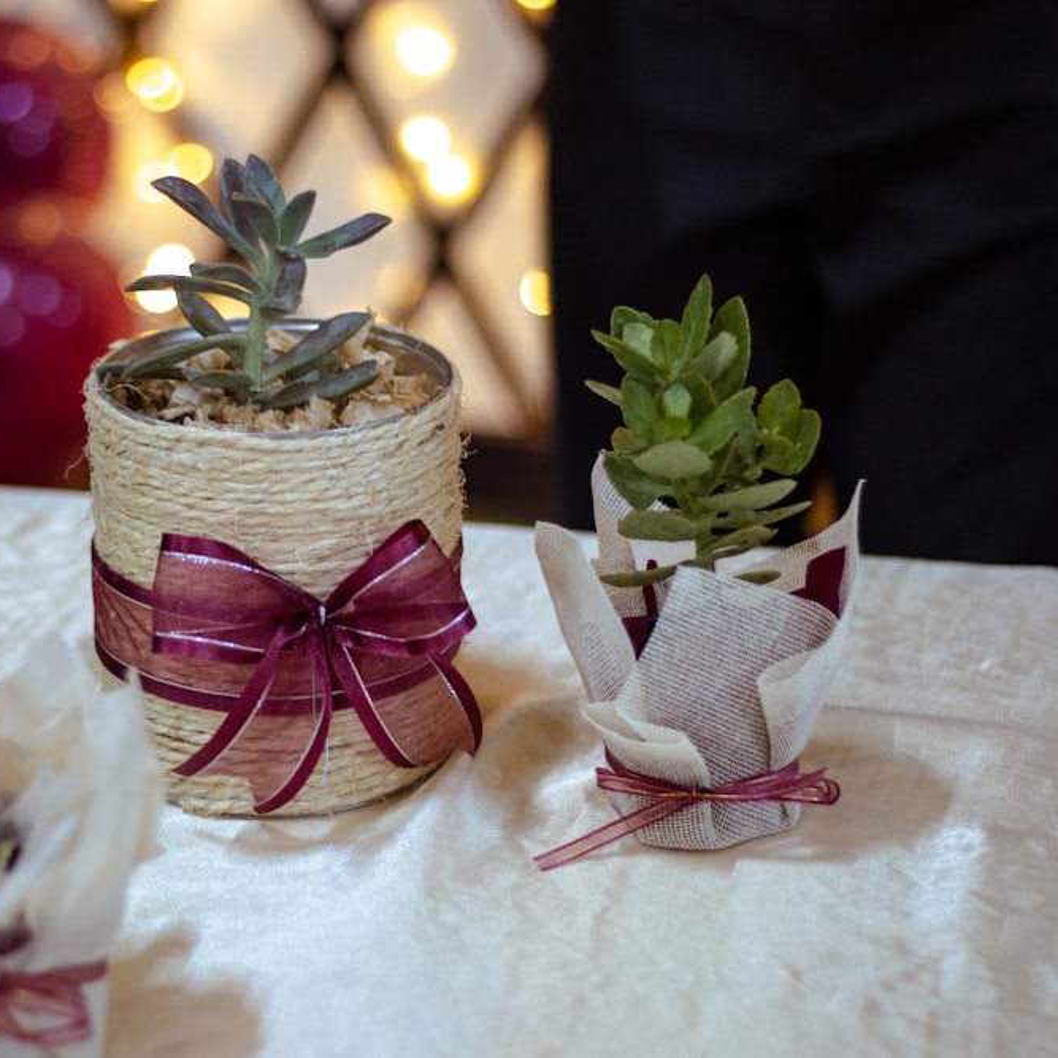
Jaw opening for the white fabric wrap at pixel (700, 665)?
0.079 m
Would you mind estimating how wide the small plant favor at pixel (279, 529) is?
0.099 m
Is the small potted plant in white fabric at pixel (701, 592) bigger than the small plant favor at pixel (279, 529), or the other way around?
the small plant favor
